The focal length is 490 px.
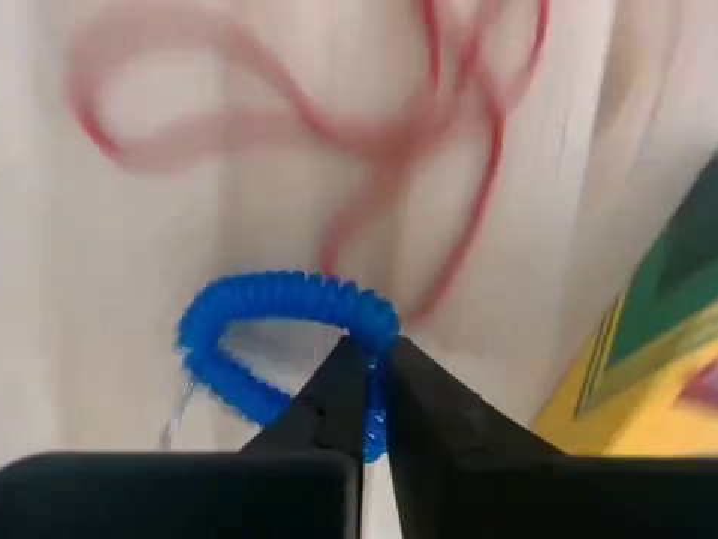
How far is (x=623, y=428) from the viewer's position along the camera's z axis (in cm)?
10.8

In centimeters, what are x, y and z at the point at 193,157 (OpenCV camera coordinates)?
(-4.1, -2.8, 11.9)

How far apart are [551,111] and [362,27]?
0.161ft

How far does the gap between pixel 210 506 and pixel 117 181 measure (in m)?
0.107

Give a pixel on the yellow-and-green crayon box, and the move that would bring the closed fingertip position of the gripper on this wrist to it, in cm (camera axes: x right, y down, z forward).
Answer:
(712, 345), offset (6.9, -0.3, -0.6)

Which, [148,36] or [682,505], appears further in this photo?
[148,36]

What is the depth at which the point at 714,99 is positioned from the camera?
11.9 centimetres

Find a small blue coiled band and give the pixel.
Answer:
(286, 352)

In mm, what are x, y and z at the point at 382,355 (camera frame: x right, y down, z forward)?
(4, 17, 97)

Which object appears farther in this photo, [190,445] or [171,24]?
[190,445]

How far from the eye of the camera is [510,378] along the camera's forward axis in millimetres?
134

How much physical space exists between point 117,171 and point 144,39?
0.032m

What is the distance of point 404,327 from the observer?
0.130 m

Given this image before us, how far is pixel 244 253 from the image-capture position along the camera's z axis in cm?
12.5

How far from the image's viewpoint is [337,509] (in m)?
0.036

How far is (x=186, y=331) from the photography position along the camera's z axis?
120mm

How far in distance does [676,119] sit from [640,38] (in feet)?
0.069

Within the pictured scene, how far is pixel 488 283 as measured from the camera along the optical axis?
12.8cm
